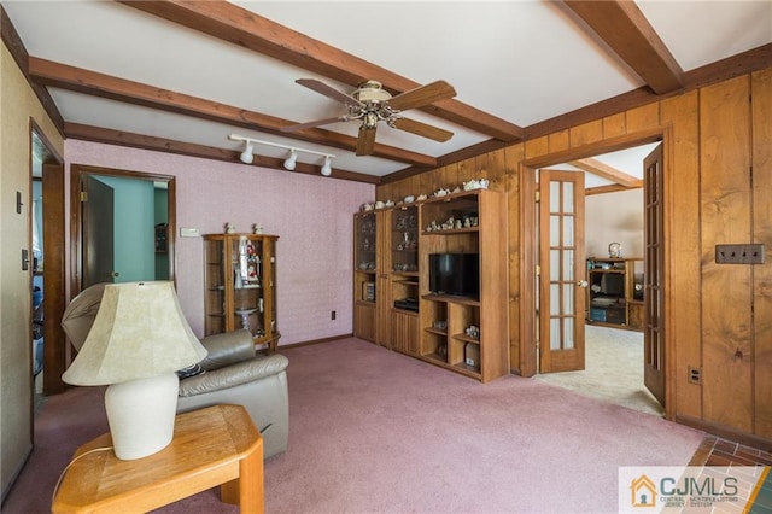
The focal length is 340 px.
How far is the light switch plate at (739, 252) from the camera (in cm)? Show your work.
Edges: (714, 254), (764, 254)
Actual span ≈ 31.7 cm
Span in pixels = 764 − 714 = 50 px
Distance = focal length × actual span ÷ span in pixels = 340 × 31.7 ÷ 50 = 215.6 cm
